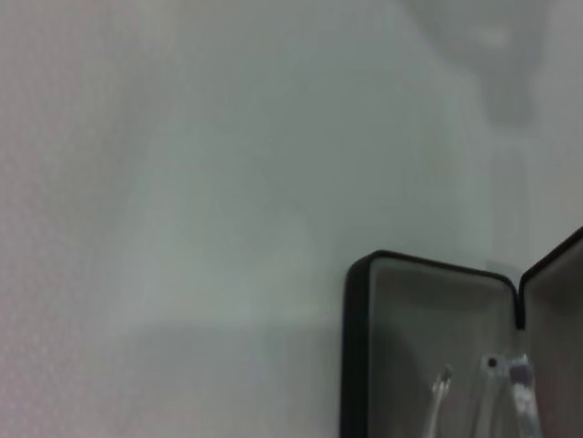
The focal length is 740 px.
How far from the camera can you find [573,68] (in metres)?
0.336

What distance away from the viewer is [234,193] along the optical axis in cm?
24.6

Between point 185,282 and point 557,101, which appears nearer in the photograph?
point 185,282

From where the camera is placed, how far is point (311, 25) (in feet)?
0.914

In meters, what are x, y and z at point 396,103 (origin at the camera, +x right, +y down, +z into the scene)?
(0.040, -0.044, 0.285)

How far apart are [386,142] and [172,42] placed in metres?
0.085

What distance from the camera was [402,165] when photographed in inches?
10.94

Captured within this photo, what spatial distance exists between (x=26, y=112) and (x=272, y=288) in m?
0.091

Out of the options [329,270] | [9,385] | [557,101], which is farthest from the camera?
[557,101]

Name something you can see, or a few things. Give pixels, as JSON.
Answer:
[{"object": "case", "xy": [356, 407]}]

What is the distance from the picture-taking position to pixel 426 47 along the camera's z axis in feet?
0.983

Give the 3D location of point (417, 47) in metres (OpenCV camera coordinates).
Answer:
(0.050, -0.068, 0.298)

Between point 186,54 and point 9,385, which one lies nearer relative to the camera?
point 9,385

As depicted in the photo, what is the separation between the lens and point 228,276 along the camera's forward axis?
0.237 m

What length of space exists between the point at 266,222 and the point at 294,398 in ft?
0.190

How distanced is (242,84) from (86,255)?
0.266 ft

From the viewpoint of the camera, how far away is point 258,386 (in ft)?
0.754

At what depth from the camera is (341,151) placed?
26.8 cm
